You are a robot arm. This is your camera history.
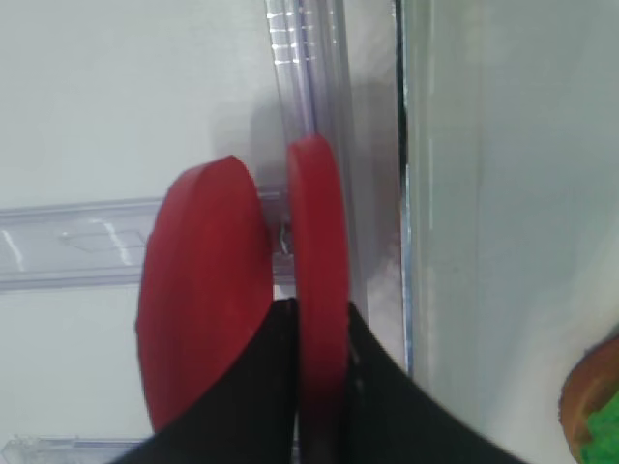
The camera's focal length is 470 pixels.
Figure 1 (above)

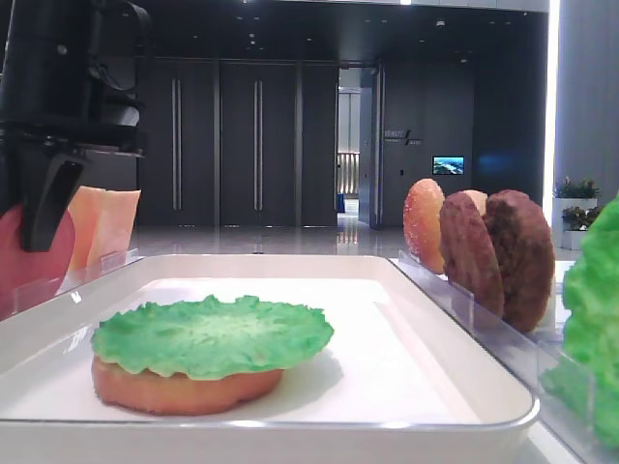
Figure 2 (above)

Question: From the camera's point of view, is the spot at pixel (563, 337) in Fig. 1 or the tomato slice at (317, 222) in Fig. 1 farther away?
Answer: the spot at pixel (563, 337) in Fig. 1

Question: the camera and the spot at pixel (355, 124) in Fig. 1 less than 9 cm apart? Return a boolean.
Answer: false

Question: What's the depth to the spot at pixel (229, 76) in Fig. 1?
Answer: approximately 14.8 cm

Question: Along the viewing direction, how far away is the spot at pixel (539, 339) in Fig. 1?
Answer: approximately 18.2 cm

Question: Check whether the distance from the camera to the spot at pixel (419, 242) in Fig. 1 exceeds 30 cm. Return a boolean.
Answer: false

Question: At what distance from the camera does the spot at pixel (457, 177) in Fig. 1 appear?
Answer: approximately 15.6 cm

